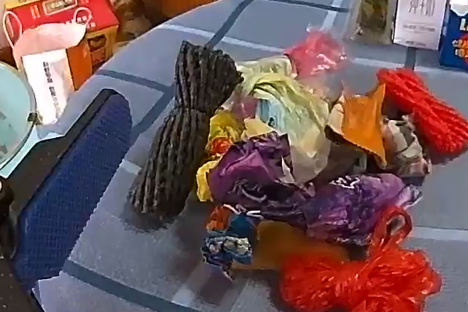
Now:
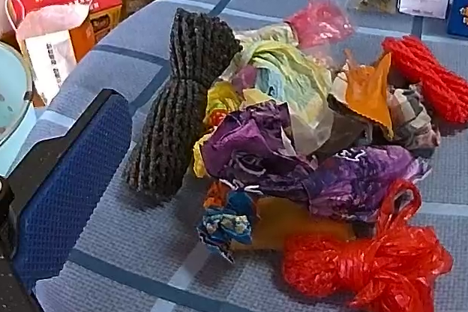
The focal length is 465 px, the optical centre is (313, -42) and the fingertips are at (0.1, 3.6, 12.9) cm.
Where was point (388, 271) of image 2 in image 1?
[381, 290]
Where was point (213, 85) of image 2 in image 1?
[215, 113]
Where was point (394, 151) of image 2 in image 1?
[387, 179]
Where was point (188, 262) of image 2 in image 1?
[191, 281]
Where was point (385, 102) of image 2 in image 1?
[378, 132]
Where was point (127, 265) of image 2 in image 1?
[132, 283]
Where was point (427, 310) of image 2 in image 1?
out of view
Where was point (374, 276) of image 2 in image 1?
[367, 295]
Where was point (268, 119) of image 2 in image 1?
[269, 149]
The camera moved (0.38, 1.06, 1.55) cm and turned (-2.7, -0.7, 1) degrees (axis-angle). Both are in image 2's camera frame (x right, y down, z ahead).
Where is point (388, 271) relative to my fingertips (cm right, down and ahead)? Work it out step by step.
Same point in image 1: (381, 290)
Lens distortion: too large to triangulate
Depth by eye ≈ 19.4 cm
Right of the camera ≈ 3.8 cm
Down from the camera ≈ 15.8 cm
Offset = (right, down, depth) - fingertips = (3.8, 15.8, 19.4) - (0.1, 3.6, 12.9) = (3.7, 12.2, 6.5) cm
Would closing now pinch that exact spot? no
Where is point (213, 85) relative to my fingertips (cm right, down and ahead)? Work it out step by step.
Same point in image 1: (215, 113)
Lens distortion: too large to triangulate
Depth by eye ≈ 29.0 cm
Right of the camera ≈ -6.6 cm
Down from the camera ≈ 8.2 cm
Offset = (right, down, depth) - fingertips = (-6.6, 8.2, 29.0) - (0.1, 3.6, 12.9) = (-6.7, 4.6, 16.1) cm
Would closing now pinch that exact spot? no
